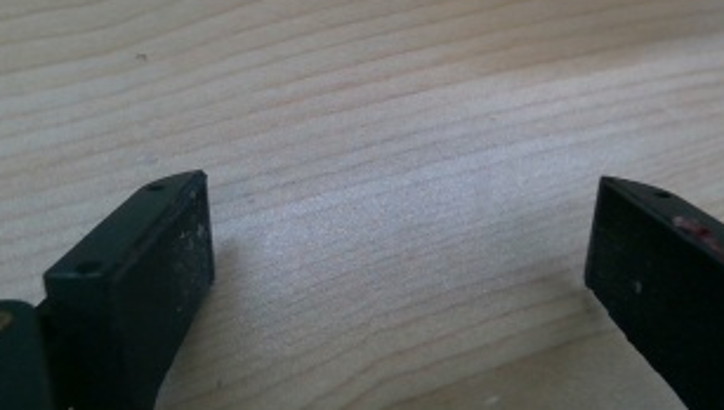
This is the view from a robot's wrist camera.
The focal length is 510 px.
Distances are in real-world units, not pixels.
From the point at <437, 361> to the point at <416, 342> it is 0.2 inches.
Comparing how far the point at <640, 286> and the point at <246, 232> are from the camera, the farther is the point at <246, 232>.
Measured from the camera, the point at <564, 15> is 5.5 inches away.
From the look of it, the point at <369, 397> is 3.8 inches from the camera.
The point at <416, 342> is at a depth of 3.9 inches.
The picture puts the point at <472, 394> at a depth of 3.8 inches.
